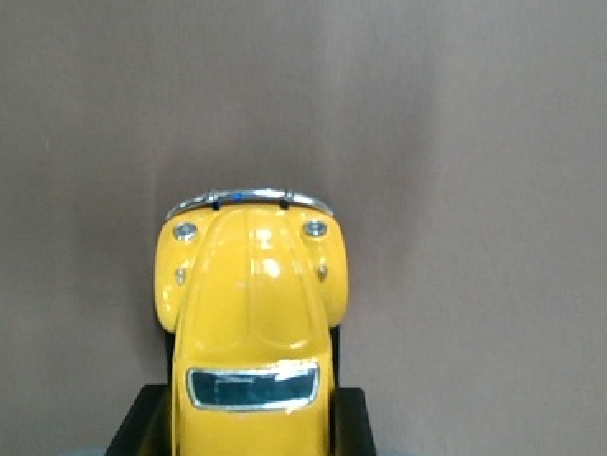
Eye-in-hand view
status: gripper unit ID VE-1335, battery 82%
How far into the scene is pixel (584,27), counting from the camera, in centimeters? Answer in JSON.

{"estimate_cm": 16.3}

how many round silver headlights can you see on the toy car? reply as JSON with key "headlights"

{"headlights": 2}

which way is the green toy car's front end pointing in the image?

The toy car is yellow, not green, and its front points toward the top of the image.

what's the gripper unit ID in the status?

The gripper unit ID is VE-1335.

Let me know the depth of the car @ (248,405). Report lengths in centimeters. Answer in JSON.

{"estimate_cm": 13.9}

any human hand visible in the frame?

No, no hand in view.

